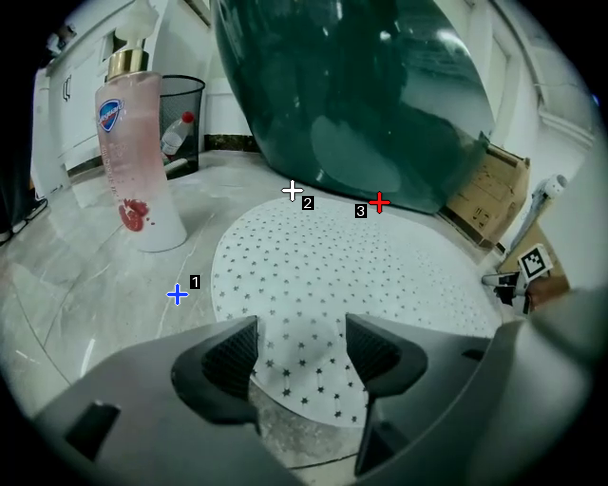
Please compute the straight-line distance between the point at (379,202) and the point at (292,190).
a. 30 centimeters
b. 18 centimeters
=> a
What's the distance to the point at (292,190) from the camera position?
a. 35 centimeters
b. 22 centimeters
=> a
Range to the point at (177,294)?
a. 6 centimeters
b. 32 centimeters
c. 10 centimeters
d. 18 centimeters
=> c
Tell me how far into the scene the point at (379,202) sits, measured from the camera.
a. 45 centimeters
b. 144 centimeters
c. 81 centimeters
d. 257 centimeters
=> a
